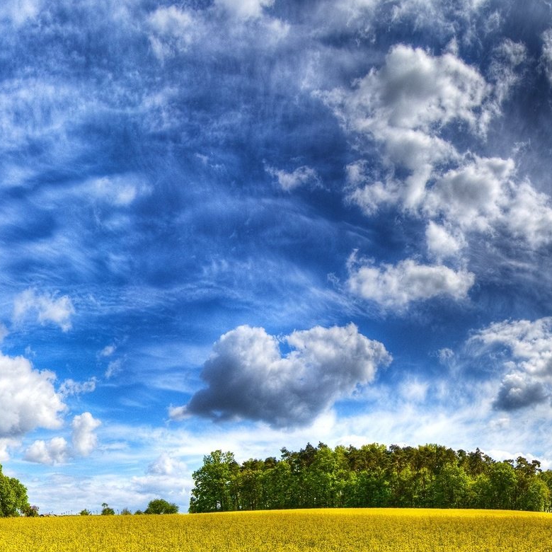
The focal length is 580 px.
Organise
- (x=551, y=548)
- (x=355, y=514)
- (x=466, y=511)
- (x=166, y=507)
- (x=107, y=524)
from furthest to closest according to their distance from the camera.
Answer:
1. (x=166, y=507)
2. (x=466, y=511)
3. (x=355, y=514)
4. (x=107, y=524)
5. (x=551, y=548)

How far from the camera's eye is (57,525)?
30901mm

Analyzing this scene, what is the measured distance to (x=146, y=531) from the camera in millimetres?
26131

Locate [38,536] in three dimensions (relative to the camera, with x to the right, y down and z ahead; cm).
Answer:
(-1029, 1135, 2468)

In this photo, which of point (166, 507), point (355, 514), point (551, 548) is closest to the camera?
point (551, 548)

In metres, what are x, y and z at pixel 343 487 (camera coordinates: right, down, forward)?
(7.99, 25.17, 68.22)

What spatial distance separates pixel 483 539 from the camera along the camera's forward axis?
2367 centimetres

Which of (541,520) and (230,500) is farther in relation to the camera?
(230,500)

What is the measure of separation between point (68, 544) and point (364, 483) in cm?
5342

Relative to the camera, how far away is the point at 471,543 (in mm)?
21923

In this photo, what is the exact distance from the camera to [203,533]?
24339 mm

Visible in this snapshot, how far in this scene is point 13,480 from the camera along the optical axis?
5283 cm

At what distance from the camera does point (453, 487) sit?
225 ft

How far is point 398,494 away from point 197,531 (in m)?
50.0

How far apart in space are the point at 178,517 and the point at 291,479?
3698 centimetres

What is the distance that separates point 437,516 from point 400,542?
1655 centimetres

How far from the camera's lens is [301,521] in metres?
30.3

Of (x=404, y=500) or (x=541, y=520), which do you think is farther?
(x=404, y=500)

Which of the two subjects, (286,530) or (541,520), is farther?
(541,520)

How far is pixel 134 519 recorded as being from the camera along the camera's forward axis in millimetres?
35049

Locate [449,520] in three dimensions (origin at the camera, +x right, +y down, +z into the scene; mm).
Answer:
(9508, 13516, 31714)

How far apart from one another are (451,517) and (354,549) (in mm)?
17932

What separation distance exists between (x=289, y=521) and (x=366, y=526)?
182 inches
